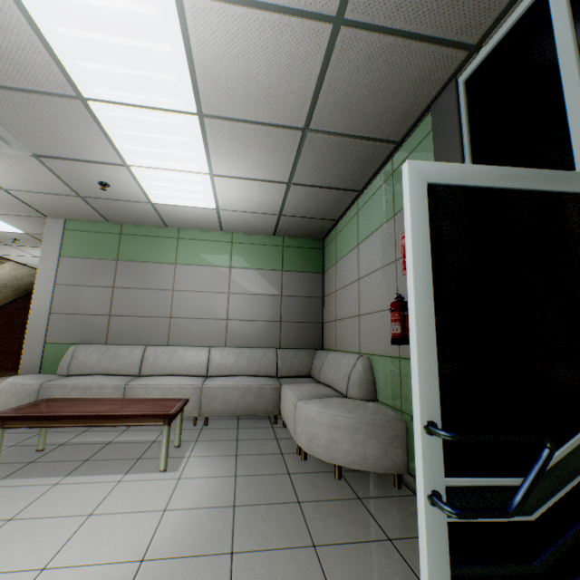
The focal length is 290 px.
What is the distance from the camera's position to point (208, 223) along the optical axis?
5.21 m

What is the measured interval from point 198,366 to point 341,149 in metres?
3.92

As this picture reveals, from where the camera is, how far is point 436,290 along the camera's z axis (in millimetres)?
1107

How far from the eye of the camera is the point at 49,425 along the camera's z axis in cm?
266

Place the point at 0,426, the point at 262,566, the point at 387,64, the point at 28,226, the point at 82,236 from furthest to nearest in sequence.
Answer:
the point at 28,226, the point at 82,236, the point at 0,426, the point at 387,64, the point at 262,566

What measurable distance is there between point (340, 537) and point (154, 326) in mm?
4354

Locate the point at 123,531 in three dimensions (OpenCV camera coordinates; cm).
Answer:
(-108, 157, 188)

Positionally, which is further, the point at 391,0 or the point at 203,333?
the point at 203,333

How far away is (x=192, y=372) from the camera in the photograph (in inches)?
191

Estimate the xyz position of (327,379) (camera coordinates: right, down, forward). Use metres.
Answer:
(0.54, 1.27, 4.14)

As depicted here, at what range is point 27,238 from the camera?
630 centimetres

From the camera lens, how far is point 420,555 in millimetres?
964

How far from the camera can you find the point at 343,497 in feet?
7.79

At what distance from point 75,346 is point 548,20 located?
250 inches

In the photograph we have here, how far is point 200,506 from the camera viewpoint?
219cm

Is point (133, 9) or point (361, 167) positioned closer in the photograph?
point (133, 9)

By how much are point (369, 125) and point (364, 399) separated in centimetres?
281

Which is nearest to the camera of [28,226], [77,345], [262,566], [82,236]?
[262,566]

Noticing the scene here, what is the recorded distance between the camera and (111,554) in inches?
66.4

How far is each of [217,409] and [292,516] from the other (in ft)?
7.90

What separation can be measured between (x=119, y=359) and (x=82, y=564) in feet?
11.7

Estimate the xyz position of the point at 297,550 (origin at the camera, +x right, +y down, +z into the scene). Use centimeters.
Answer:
(5, 158, 175)

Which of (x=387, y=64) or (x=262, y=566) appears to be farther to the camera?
(x=387, y=64)
